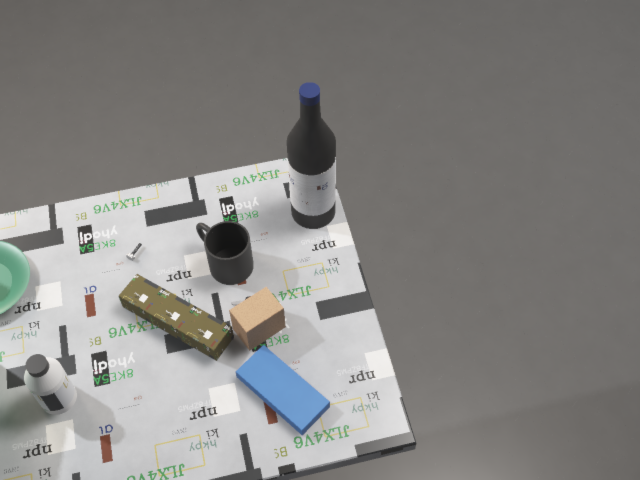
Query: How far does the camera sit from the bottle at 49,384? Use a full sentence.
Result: In camera coordinates, the bottle at 49,384 has a depth of 1.24 meters.
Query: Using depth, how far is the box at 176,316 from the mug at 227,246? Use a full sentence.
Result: The real-world distance between the box at 176,316 and the mug at 227,246 is approximately 0.16 meters.
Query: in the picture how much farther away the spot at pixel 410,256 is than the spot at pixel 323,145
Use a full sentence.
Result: Along the optical axis, the spot at pixel 410,256 lies beyond the spot at pixel 323,145 by 1.15 meters.
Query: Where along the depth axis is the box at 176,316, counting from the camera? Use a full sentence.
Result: The box at 176,316 lies at roughly 1.35 meters from the camera.
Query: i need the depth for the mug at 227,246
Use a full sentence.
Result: The camera is separated from the mug at 227,246 by 1.45 meters.
